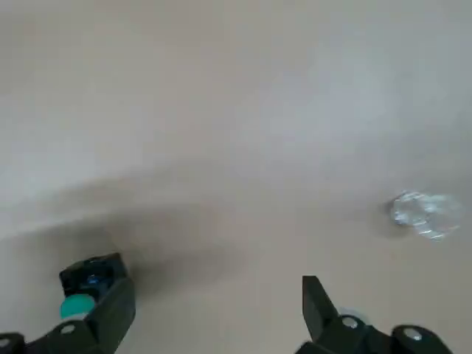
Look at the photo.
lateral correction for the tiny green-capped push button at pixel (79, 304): 18.9cm left
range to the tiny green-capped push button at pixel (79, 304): 35.3cm
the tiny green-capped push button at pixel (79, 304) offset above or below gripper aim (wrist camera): 12.4cm down
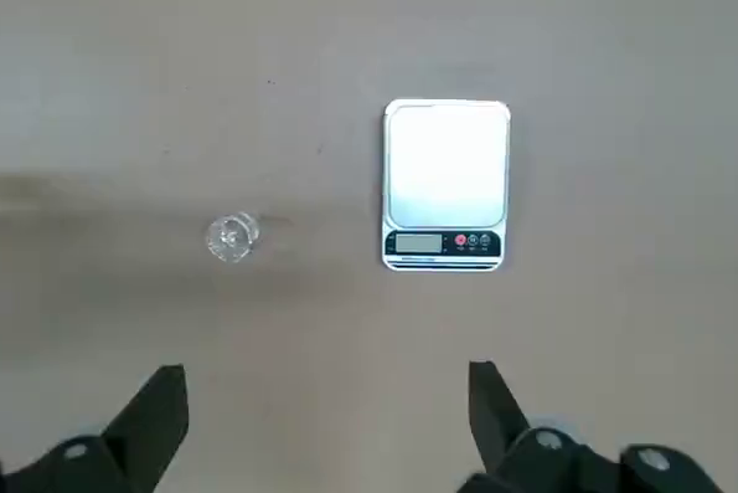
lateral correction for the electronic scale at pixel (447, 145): 10.8cm right
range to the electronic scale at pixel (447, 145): 54.8cm
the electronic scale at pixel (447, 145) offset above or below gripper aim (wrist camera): 6.7cm up
